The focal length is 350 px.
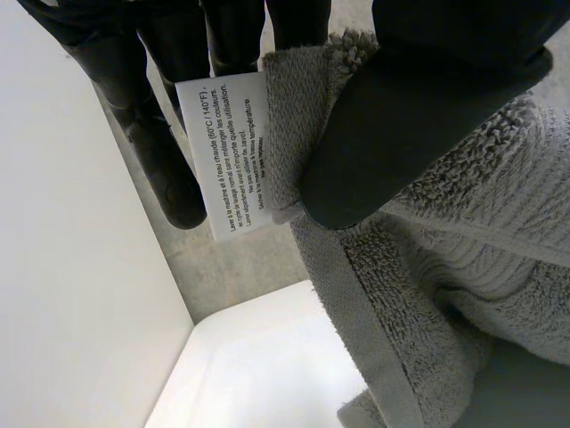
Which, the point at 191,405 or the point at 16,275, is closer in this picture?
the point at 16,275

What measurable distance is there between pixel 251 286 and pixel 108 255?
29.4 centimetres

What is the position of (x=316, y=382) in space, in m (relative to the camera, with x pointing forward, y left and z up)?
(0.363, -0.032, -0.173)

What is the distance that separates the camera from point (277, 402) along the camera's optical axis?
35.8 cm

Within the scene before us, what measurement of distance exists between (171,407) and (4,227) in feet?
0.911

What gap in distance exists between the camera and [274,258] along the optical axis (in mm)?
693

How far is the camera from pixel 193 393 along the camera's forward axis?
44.2cm

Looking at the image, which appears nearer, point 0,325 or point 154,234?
point 0,325

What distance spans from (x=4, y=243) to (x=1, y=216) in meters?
0.028

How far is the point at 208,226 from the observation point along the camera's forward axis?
0.682 meters

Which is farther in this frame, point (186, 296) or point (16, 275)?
point (186, 296)

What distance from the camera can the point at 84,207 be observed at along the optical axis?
0.468 metres

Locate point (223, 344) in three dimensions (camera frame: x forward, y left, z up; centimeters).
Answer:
(54.5, 9.8, -19.9)

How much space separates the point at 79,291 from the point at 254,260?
34.1 cm

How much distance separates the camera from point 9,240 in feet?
1.083

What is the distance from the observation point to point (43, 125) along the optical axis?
0.441 metres

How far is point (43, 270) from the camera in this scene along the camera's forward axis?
357 millimetres
